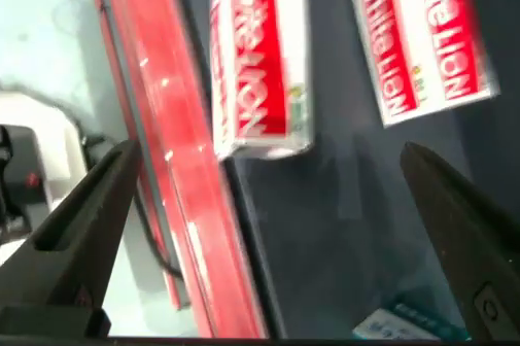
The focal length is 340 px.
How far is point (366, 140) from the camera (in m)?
0.211
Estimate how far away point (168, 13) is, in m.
0.170
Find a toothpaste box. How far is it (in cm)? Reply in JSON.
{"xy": [430, 72], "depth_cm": 17.0}
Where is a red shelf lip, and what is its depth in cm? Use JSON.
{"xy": [161, 64], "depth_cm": 18.1}
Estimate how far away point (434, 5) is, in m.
0.165
